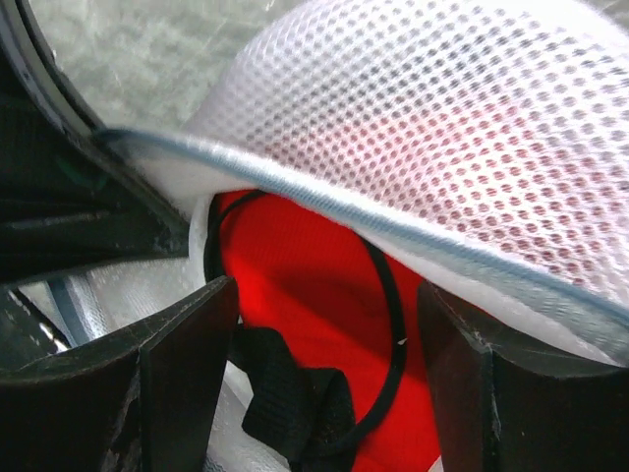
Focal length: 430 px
| farther item, point 57,294 vs point 372,356 | point 57,294 |
| camera-nearest of point 119,114 and point 50,412 | point 50,412 |
| depth reading for point 180,105 (centimeters) | 23.1 |
| farther from viewpoint point 33,325 vs point 126,452 | point 33,325 |
